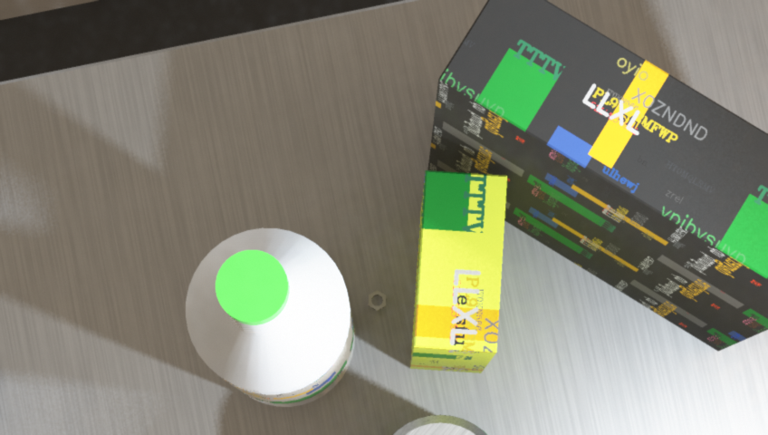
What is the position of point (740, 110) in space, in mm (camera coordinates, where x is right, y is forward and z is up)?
(198, 1228, 60)

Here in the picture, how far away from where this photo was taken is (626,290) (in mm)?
1198

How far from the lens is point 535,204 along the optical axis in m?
1.105

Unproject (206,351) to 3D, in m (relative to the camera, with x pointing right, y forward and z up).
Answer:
(-0.082, 1.017, -0.061)

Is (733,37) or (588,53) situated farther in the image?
(733,37)

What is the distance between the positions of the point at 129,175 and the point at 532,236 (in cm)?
22.5

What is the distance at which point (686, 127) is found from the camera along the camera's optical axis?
942 millimetres

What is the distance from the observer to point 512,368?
1.210 meters

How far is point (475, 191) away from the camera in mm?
1041

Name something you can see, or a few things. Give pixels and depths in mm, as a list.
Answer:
- bottle (272, 316): 916 mm

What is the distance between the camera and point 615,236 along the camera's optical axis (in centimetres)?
105.6

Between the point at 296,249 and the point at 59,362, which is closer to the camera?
the point at 296,249

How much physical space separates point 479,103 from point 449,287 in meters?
0.123

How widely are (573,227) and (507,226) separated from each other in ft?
0.388

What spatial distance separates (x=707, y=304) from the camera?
3.554 feet

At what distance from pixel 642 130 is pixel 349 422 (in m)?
0.330

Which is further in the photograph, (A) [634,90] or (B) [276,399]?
(B) [276,399]

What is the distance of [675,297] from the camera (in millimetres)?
1124
